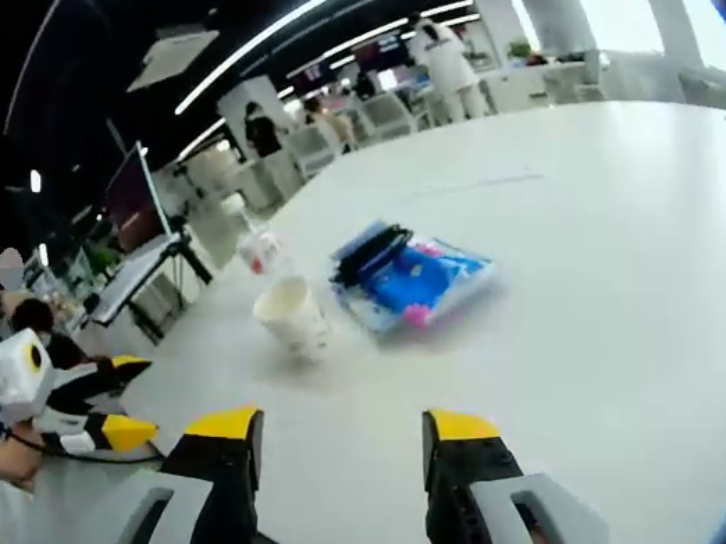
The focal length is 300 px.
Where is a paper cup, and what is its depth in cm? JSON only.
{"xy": [288, 299], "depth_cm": 33.0}
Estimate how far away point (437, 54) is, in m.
1.940
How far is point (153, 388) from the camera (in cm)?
42.3
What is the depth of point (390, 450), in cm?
20.2
